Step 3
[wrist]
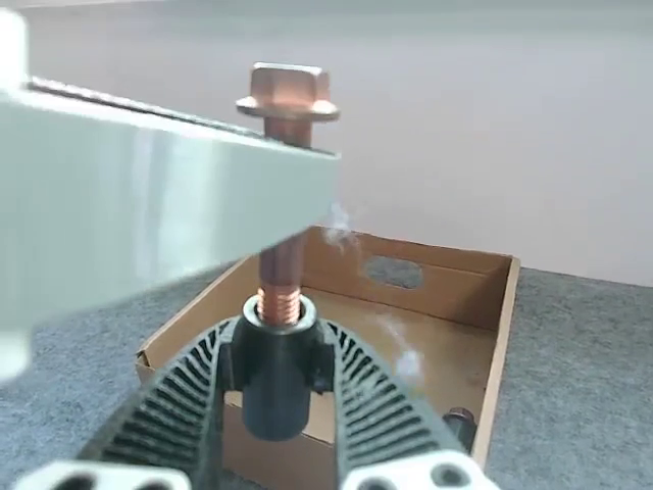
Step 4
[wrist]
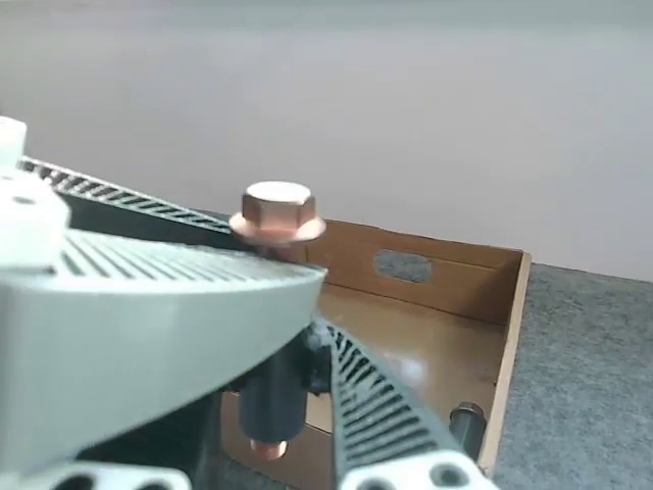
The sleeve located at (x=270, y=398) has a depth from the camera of twelve centimetres.
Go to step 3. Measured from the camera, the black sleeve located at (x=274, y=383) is eleven centimetres away.
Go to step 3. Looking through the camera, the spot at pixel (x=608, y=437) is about twenty-seven centimetres away.
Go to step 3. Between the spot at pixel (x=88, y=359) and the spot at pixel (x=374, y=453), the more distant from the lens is the spot at pixel (x=88, y=359).
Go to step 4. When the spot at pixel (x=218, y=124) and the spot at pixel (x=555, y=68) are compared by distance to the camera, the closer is the spot at pixel (x=555, y=68).
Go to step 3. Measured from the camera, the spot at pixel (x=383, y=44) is forty centimetres away.
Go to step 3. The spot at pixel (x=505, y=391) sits thirty centimetres from the camera.
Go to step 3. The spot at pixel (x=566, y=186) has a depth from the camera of thirty-nine centimetres.
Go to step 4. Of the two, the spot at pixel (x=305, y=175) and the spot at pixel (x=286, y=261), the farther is the spot at pixel (x=305, y=175).
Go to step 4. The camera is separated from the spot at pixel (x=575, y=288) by thirty-nine centimetres.
